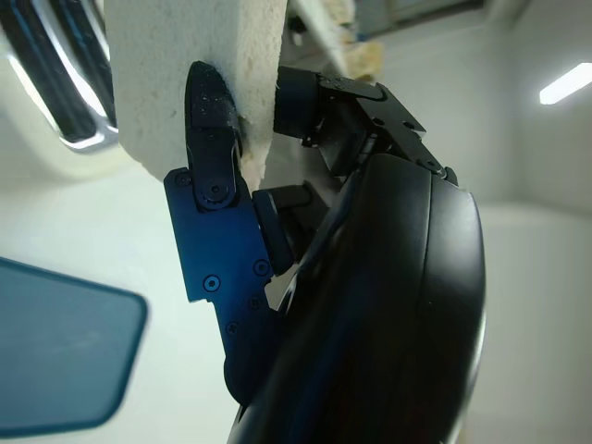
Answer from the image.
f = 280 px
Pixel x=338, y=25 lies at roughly 1.81 m from the camera.
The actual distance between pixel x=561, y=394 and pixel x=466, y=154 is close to 2.93 m.
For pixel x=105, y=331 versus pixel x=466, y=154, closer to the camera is pixel x=105, y=331.
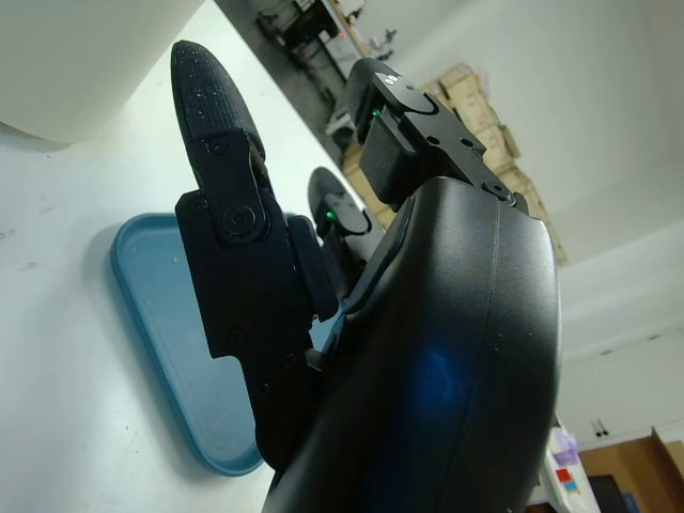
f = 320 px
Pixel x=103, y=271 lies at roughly 0.18 m from the camera.
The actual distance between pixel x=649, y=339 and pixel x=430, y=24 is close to 3.89 m.
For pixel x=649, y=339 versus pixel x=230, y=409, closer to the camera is pixel x=230, y=409.
